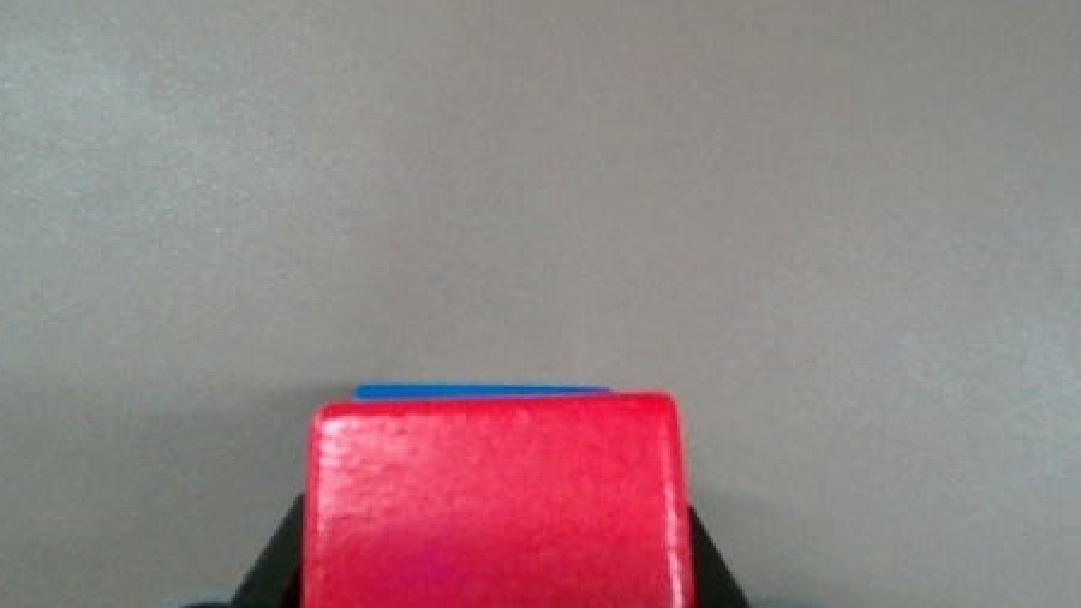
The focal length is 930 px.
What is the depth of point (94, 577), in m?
0.20
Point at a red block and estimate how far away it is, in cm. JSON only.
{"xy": [500, 599], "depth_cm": 12.5}
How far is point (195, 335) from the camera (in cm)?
20.9
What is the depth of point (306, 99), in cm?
22.2
